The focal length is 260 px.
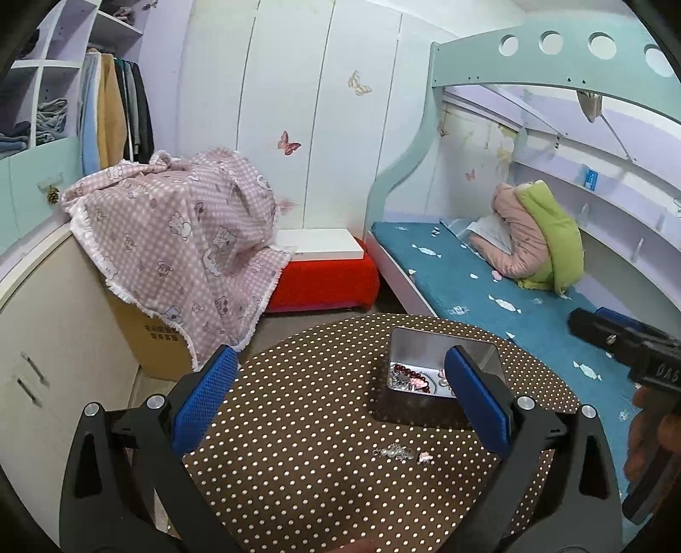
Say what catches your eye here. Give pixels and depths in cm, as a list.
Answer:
- metal tin (439, 340): 30.1 cm
- blue bed (511, 294): 106.5 cm
- round brown polka-dot table (298, 426): 24.6 cm
- pink checked cloth (183, 238): 60.8 cm

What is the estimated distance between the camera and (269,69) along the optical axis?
986 millimetres

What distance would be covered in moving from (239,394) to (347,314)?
1.230 metres

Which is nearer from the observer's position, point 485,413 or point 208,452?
point 485,413

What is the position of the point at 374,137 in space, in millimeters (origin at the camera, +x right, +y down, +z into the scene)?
(189, -768, 1323)

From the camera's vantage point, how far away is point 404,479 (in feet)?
0.649

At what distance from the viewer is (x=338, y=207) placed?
150.5cm

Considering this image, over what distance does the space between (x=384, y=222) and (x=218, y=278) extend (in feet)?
3.689

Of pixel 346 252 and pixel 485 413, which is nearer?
pixel 485 413

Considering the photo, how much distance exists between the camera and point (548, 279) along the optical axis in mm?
1067

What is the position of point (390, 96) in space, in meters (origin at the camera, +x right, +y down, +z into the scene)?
(0.279, -0.995, 1.204)

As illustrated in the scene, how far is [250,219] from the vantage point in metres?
1.015

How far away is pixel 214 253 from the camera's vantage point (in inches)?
31.27

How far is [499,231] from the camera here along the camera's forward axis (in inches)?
50.31

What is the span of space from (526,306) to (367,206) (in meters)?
1.057

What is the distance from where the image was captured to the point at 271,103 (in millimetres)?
1094

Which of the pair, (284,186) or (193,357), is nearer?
(193,357)

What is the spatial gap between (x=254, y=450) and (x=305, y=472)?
0.185 feet
